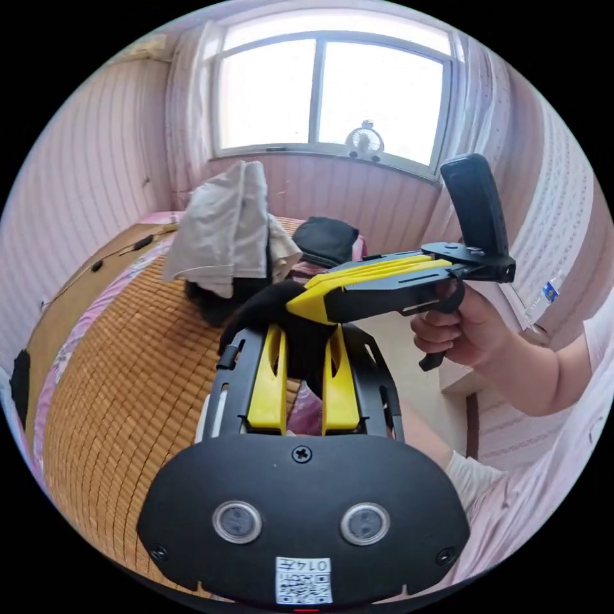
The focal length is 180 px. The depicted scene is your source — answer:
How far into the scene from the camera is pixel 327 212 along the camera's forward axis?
5.199 ft

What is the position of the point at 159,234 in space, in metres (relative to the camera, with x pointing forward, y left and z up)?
(0.968, 1.122, 0.574)

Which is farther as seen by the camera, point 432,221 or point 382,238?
point 382,238

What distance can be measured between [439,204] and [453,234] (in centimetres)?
27.7

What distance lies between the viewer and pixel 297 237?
725mm

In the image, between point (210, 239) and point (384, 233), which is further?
point (384, 233)

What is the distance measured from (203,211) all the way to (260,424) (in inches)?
23.08

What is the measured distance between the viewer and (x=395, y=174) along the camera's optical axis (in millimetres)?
1152

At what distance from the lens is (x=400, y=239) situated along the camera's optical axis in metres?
1.55

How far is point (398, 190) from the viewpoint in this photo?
1242mm

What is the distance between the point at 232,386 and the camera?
2.71 inches

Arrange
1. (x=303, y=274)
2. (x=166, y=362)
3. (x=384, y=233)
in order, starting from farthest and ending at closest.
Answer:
(x=384, y=233), (x=303, y=274), (x=166, y=362)

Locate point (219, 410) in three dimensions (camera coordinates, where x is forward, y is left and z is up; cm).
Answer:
(6.0, 3.7, -3.9)

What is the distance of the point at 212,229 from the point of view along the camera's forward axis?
0.43 meters

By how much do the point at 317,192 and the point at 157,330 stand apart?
1652mm

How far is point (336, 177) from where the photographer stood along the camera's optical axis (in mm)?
1330

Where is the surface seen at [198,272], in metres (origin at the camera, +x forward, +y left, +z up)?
(0.424, 0.306, 0.108)

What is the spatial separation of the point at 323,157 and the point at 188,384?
1.81 m

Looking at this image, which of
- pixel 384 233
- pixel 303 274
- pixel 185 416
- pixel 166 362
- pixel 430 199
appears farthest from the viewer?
pixel 384 233

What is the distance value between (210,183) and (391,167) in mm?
1431

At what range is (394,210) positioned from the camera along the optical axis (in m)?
1.38

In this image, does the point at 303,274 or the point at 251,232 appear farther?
the point at 303,274

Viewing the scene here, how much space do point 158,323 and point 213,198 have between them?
45.5 cm
